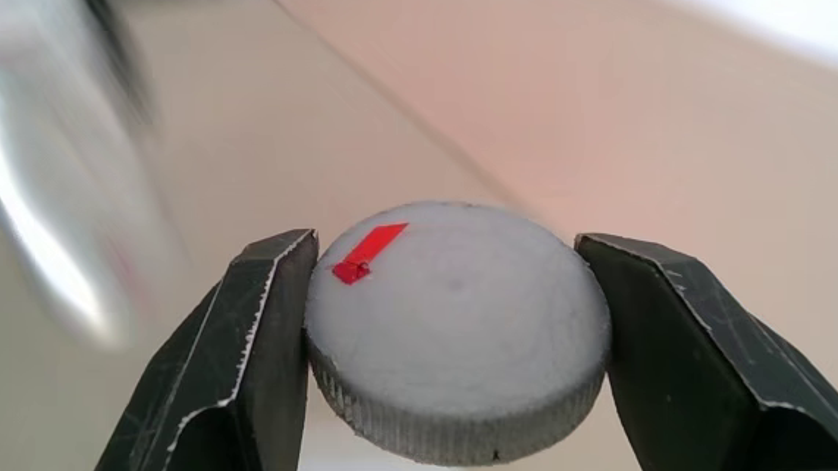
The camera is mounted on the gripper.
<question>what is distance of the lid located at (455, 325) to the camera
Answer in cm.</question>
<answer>About 8.2 cm.</answer>
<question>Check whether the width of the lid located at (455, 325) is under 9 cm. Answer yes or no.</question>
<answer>Yes.</answer>
